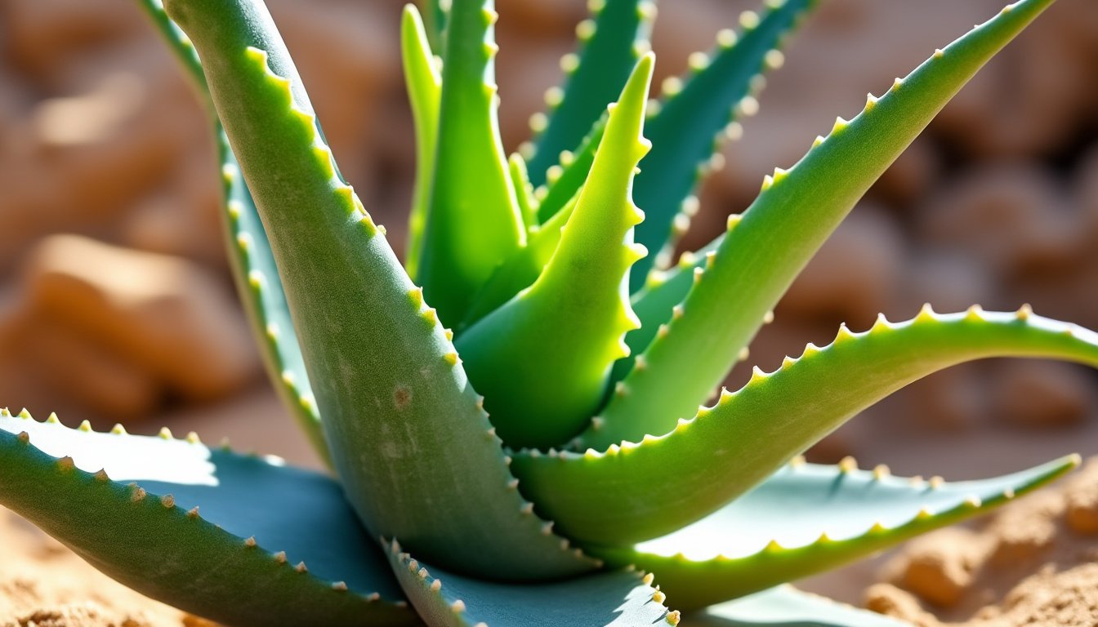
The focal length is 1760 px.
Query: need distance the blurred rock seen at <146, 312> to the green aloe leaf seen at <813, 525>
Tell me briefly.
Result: About 573 mm, straight-line.
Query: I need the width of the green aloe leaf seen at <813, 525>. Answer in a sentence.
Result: I'd estimate 49 mm.
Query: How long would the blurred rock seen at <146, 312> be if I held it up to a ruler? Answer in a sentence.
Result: That's around 174 mm.
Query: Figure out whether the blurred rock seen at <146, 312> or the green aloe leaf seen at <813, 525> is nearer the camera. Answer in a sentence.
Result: The green aloe leaf is nearer.
